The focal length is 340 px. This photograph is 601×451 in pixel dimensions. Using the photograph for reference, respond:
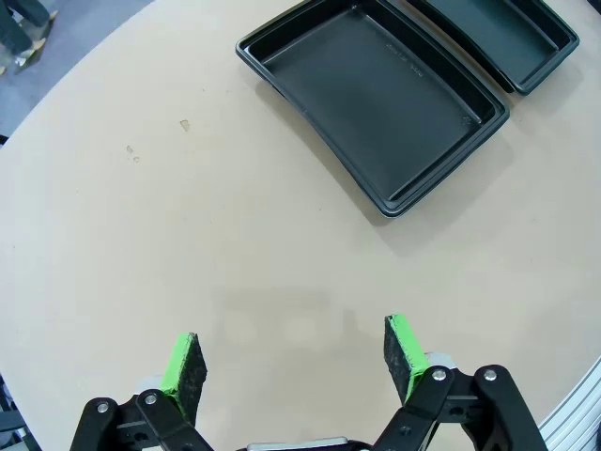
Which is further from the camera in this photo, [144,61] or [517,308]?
[144,61]

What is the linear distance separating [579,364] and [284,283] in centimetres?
27.8

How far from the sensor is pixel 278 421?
23.3 centimetres

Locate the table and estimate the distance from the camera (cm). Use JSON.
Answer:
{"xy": [142, 236], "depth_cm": 26.4}

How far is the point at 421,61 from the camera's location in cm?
26.2

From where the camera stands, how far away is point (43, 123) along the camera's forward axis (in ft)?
0.975

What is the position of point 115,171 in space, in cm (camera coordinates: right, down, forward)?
(-16.8, -5.3, 27.6)

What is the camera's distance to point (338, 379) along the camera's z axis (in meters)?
0.234

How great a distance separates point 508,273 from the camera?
232mm

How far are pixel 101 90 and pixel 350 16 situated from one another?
0.857 ft

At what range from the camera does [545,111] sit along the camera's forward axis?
0.811ft

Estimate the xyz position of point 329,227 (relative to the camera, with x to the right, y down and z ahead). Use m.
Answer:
(0.022, -0.001, 0.251)

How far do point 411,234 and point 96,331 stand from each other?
0.914 feet

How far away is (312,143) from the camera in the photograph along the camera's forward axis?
0.859 ft

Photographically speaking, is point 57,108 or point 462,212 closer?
point 462,212

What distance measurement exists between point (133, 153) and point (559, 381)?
431mm

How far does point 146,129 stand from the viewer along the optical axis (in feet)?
0.913

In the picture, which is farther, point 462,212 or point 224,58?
point 224,58
